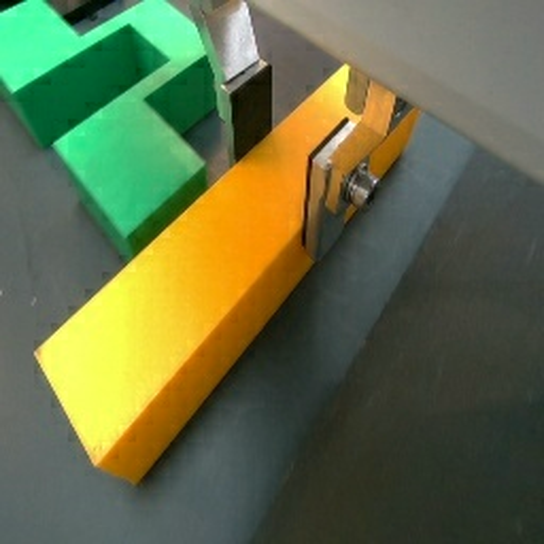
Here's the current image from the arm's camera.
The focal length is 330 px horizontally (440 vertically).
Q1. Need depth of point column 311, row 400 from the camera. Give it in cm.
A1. about 14.3 cm

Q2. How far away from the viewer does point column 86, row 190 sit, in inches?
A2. about 6.0 in

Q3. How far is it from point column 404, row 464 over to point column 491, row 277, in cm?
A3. about 6.6 cm

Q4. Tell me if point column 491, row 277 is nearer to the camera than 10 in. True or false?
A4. true

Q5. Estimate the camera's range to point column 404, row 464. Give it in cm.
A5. about 9.7 cm

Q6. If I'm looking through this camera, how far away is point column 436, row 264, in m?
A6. about 0.149 m

